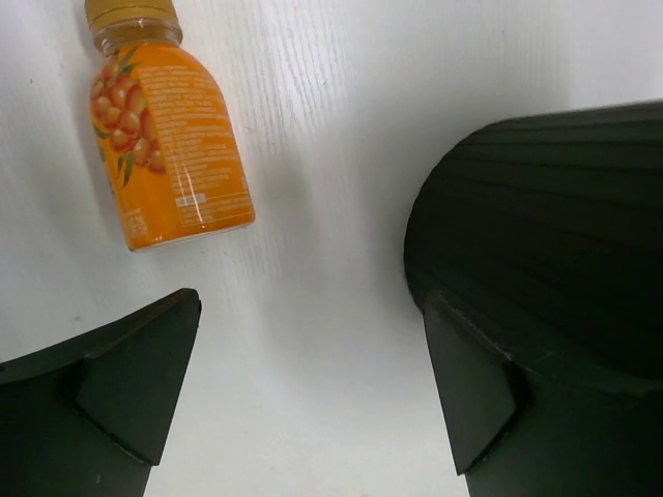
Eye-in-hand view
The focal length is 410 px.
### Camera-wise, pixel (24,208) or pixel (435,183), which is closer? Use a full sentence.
Comparing pixel (24,208) and pixel (435,183), the smaller distance from the camera belongs to pixel (24,208).

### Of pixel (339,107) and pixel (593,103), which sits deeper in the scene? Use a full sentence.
Between pixel (339,107) and pixel (593,103), the greater distance from the camera belongs to pixel (593,103).

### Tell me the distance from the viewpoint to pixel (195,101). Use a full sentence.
Seen from the camera, pixel (195,101) lies at a depth of 182 mm.

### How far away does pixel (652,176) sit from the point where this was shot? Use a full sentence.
The estimated depth of pixel (652,176) from the camera is 148 mm.

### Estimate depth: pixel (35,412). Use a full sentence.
Relative to the camera, pixel (35,412) sits at a depth of 67 mm.

